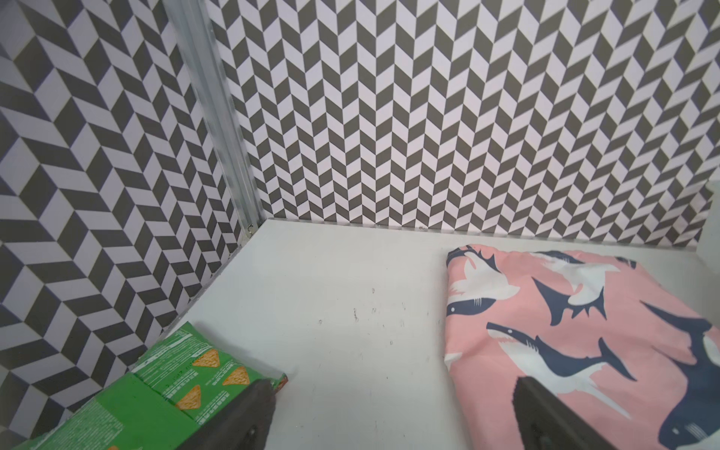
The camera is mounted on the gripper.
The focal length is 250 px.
The arm's lateral step to align the jaws with the green snack packet @ (163, 383) is 7.4 inches to the left.
Along the tool axis, the green snack packet @ (163, 383) sits beyond the tool tip by 3.2 inches.
